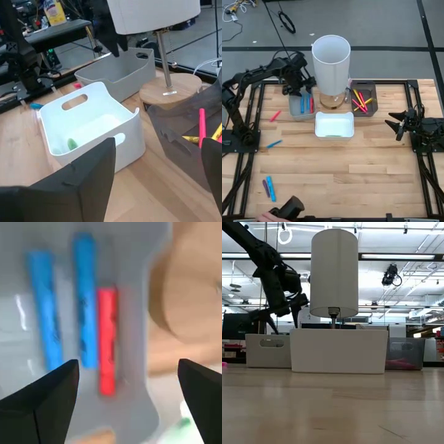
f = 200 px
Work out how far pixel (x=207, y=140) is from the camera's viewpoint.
9.5 centimeters
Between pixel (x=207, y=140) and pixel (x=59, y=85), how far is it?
71.7 centimeters
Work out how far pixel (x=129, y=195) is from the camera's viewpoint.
27.5 centimeters
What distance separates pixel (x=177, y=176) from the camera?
27.1 centimeters
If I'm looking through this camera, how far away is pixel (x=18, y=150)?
47.7 centimeters
